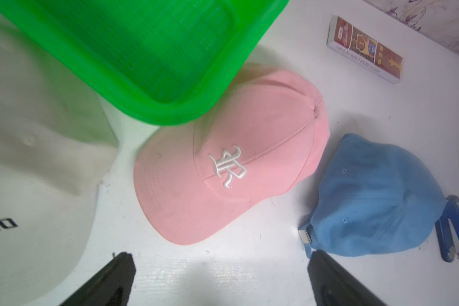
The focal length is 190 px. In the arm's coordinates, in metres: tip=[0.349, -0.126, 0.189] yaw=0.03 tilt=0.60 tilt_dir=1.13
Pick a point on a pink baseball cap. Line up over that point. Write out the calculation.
Pink baseball cap: at (210, 165)
Going straight down, the gripper lands at: (188, 203)
Offset right in the picture ≈ 0.022 m
Offset up in the picture ≈ 0.045 m
Picture right, in the arm's axes = (cos(yaw), sin(yaw)) = (cos(0.03), sin(0.03)) = (1.000, 0.030)
Picture up, in the arm's axes = (-sin(yaw), cos(yaw)) = (-0.030, 1.000)
Move = offset right · picture right + offset up · picture up = 0.022 · (1.000, 0.030) + 0.045 · (-0.030, 1.000) = (0.021, 0.046) m
Goal = tip + move = (0.349, -0.126) + (0.021, 0.046) = (0.370, -0.080) m
Distance to move = √(0.021² + 0.046²) = 0.051 m
Lined up before moving (within 0.02 m)? 0.051 ≥ 0.02, so no
